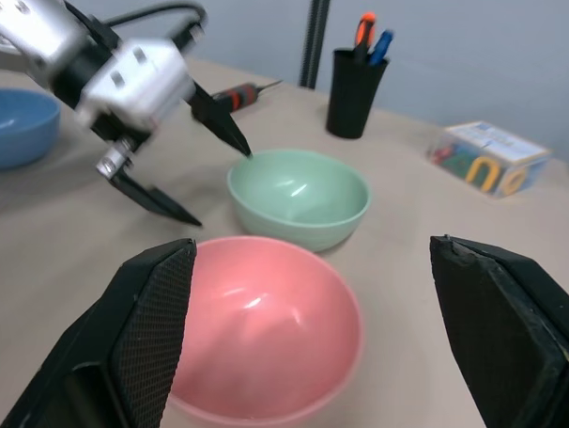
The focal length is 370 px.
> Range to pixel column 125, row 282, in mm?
approximately 71mm
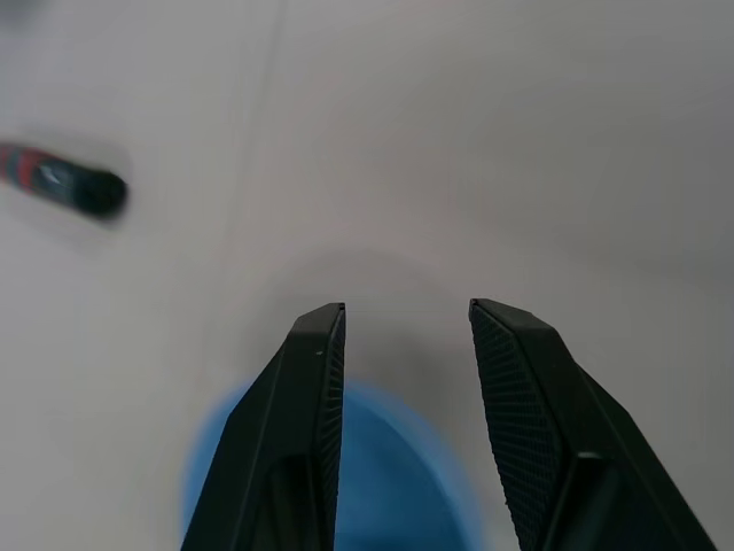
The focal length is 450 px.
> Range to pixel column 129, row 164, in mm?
approximately 316mm
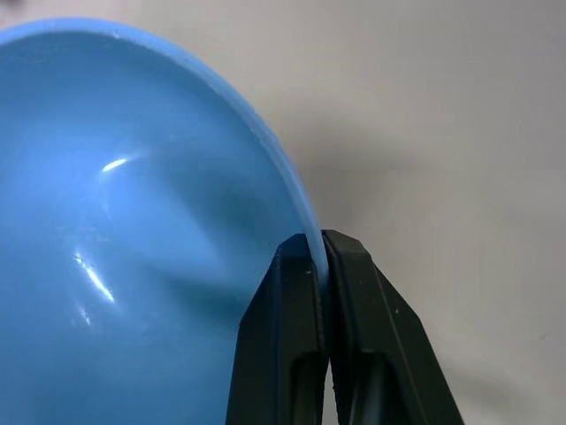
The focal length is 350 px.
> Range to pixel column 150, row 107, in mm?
approximately 108mm
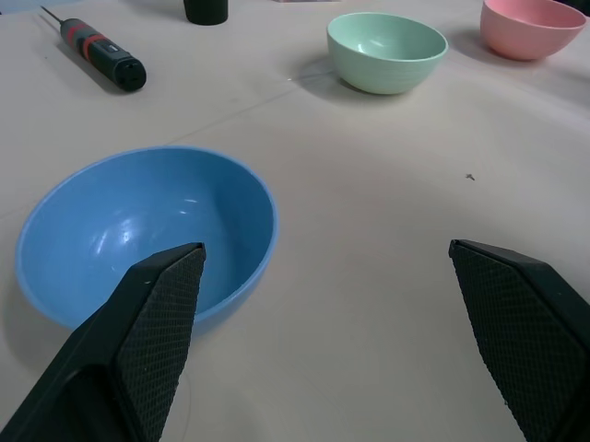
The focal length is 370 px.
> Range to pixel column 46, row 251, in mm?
approximately 199mm
